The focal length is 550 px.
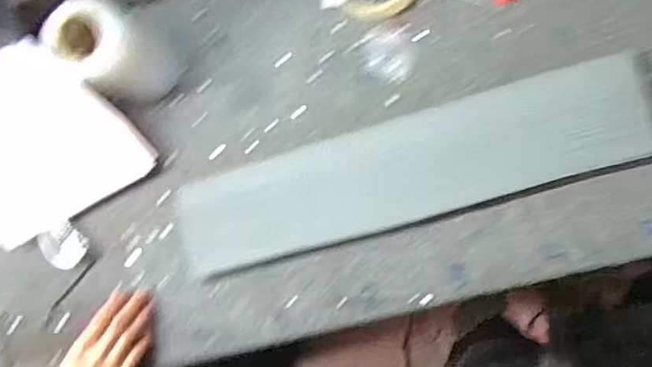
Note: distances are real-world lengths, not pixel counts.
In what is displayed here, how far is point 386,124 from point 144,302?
336 mm

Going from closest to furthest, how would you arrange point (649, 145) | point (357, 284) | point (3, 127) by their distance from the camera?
point (649, 145) < point (357, 284) < point (3, 127)

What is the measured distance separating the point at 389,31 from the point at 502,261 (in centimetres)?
26.8

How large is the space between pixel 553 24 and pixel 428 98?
5.80 inches

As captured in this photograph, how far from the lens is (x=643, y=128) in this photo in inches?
18.89

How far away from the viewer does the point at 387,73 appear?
23.07 inches

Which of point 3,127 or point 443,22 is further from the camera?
point 3,127

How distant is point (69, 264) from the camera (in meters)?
0.701

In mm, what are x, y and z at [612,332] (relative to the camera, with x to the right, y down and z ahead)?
(601, 314, 1056)

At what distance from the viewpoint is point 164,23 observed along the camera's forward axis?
0.656 meters

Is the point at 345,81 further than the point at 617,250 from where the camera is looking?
Yes

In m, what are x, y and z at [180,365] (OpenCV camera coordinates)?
(-0.151, 0.199, 0.650)

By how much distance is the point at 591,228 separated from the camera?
500mm

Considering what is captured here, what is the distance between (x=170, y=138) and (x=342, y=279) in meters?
0.249

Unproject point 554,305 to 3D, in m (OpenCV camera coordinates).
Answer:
(0.469, 0.251, 1.055)

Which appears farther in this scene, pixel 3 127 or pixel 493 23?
pixel 3 127

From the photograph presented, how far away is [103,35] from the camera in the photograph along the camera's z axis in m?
0.595

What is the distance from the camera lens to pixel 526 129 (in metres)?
0.534

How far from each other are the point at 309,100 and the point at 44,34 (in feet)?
0.818

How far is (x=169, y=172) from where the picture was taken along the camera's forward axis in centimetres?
66.5

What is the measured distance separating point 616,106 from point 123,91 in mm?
499

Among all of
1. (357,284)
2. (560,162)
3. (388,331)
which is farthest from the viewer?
(388,331)

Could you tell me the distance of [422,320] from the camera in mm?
1437
